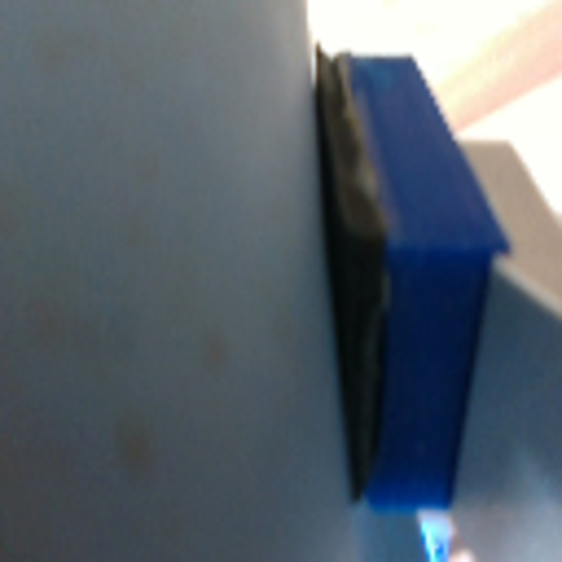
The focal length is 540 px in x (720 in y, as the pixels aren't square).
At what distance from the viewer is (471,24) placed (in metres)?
0.288

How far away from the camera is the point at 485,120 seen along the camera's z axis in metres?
0.314

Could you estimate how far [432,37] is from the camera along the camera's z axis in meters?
0.287

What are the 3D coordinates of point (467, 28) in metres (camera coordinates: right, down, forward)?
(0.098, -0.099, 0.289)

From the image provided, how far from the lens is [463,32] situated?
0.289 m

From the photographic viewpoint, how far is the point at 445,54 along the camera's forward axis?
293mm

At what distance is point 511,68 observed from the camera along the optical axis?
0.303 meters

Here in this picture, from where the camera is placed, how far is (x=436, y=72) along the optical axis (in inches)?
11.67

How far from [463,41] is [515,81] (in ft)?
0.129

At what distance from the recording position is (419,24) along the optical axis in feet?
0.930

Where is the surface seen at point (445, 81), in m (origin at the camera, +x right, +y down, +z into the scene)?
(0.090, -0.081, 0.299)
